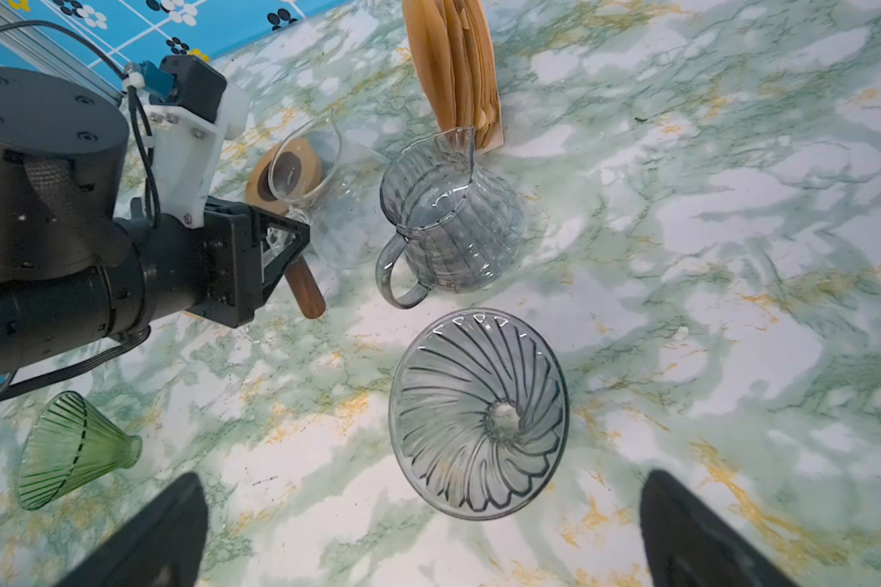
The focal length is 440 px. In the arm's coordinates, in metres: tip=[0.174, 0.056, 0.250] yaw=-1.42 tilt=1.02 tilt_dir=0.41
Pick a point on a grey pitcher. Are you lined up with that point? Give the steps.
Grey pitcher: at (454, 260)
Where the gripper would land if lowered straight down: (543, 496)
Offset right in the picture ≈ -0.051 m
Offset up in the picture ≈ 0.150 m
Picture right, in the arm's axes = (cos(yaw), sin(yaw)) = (cos(-1.42), sin(-1.42)) = (0.150, -0.989)
Picture up, in the arm's axes = (-sin(yaw), cos(yaw)) = (0.989, 0.150)
Move = offset right × picture right + offset up × picture up = -0.051 × (0.150, -0.989) + 0.150 × (0.989, 0.150) = (0.141, 0.073) m
Goal = tip + move = (0.174, 0.056) + (0.141, 0.073) = (0.315, 0.129) m
Distance to move = √(0.141² + 0.073²) = 0.159 m
Lined up (within 0.02 m)? 0.159 ≥ 0.02, so no
